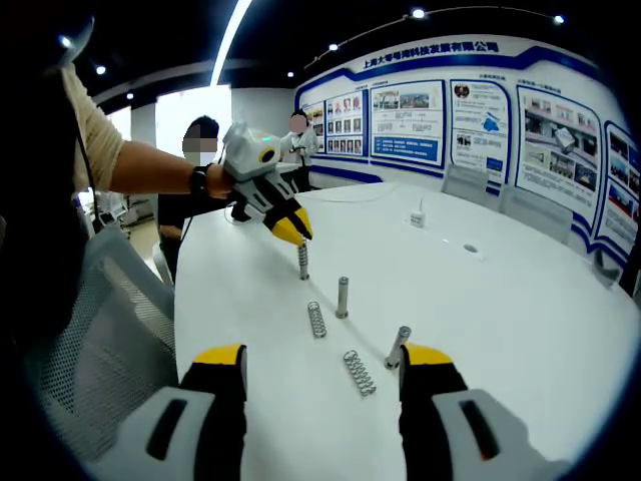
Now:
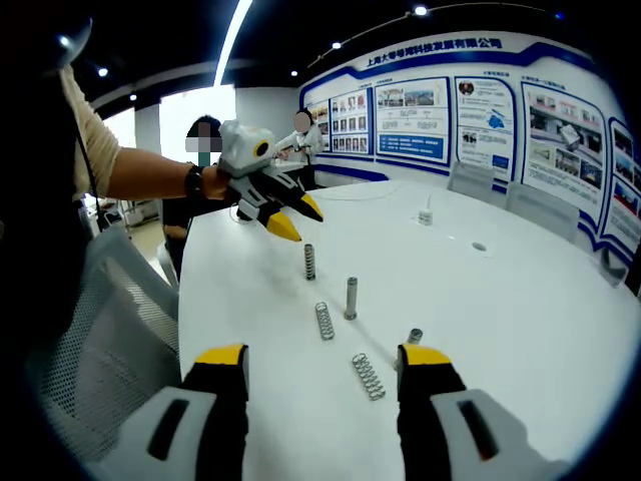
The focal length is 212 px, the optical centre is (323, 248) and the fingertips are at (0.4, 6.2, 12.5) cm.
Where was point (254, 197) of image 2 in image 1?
[261, 202]
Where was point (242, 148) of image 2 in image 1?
[249, 154]
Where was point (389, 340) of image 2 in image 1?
[379, 337]
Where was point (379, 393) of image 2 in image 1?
[369, 388]
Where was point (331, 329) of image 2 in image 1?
[323, 328]
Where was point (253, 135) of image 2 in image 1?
[260, 142]
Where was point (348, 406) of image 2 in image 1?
[341, 404]
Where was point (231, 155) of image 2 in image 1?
[237, 160]
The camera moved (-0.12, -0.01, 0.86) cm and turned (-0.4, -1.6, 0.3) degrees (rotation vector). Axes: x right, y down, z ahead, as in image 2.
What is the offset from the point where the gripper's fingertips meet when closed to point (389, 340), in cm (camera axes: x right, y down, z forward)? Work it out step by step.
In image 1: (379, 337)
Lens distortion: small
With the camera's turn undone = (379, 337) rotated by (0.4, 1.6, -0.3) degrees = (386, 336)
Parallax in y = 336 - 340 = -4 px, too small to triangulate
Depth by eye: about 21.9 cm
Right of the camera: about 7.5 cm
Down from the camera: about 10.6 cm
From the fingertips = (right, down, depth) - fingertips = (7.5, 10.6, 21.9) - (0.4, 6.2, 12.5) = (7.1, 4.4, 9.4) cm
Between the fingers? no
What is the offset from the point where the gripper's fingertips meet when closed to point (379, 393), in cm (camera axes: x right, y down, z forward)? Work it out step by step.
In image 1: (369, 388)
Lens distortion: too large to triangulate
Depth by eye: about 15.4 cm
Right of the camera: about 5.0 cm
Down from the camera: about 13.2 cm
From the fingertips = (right, down, depth) - fingertips = (5.0, 13.2, 15.4) - (0.4, 6.2, 12.5) = (4.6, 7.0, 2.9) cm
Between the fingers? no
